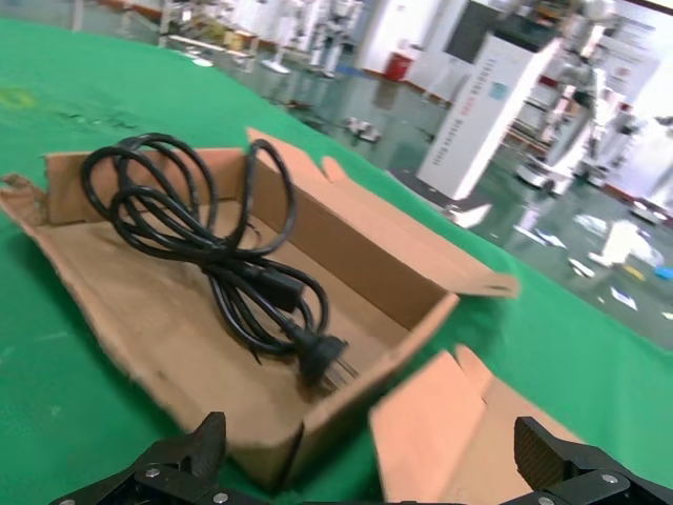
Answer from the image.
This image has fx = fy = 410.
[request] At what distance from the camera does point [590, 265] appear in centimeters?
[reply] In camera coordinates, point [590, 265] has a depth of 328 centimeters.
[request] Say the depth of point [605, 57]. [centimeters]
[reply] The distance between the lens and point [605, 57] is 571 centimeters.
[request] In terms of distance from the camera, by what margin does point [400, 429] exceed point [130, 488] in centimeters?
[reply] Relative to the camera, point [400, 429] is deeper than point [130, 488] by 10 centimeters.
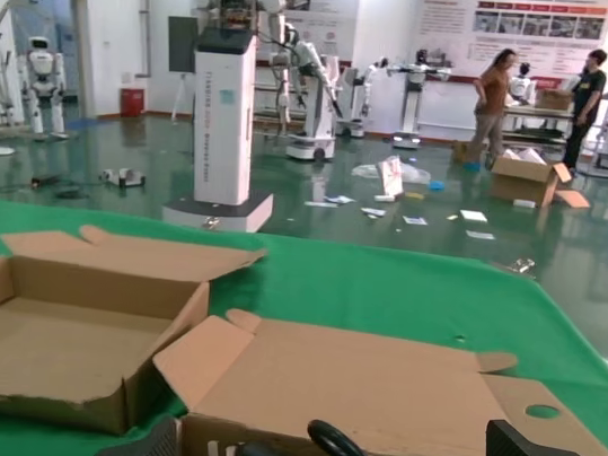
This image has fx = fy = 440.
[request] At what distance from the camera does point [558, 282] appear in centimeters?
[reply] In camera coordinates, point [558, 282] has a depth of 265 centimeters.
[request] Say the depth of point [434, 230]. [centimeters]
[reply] The distance between the lens and point [434, 230] is 340 centimeters.
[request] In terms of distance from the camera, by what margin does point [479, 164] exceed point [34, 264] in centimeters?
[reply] Relative to the camera, point [479, 164] is deeper than point [34, 264] by 539 centimeters.
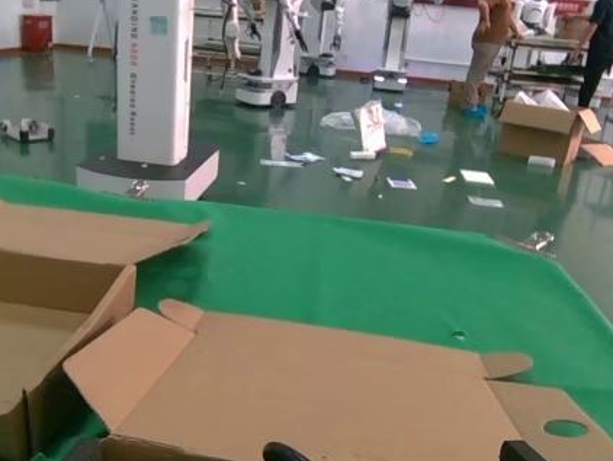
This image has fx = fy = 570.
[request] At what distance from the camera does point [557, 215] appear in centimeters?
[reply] In camera coordinates, point [557, 215] has a depth of 336 centimeters.
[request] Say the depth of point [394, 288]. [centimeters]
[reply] The distance between the lens and point [394, 288] is 61 centimeters.
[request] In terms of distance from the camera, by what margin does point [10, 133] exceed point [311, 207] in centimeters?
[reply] Relative to the camera, point [10, 133] is deeper than point [311, 207] by 65 centimeters.
